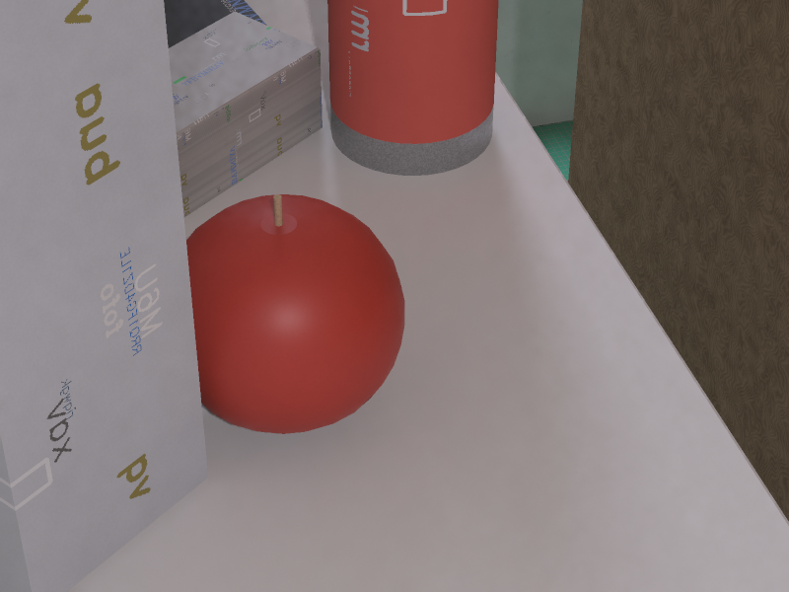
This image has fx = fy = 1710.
Seen from the camera, of the spot at pixel x=743, y=124 and the spot at pixel x=190, y=204 the further one is the spot at pixel x=743, y=124.
Looking at the spot at pixel x=476, y=26 and the spot at pixel x=390, y=348, the one further back is the spot at pixel x=476, y=26.
In this photo, of the spot at pixel x=358, y=204 and the spot at pixel x=691, y=338, the more distant one is the spot at pixel x=691, y=338.
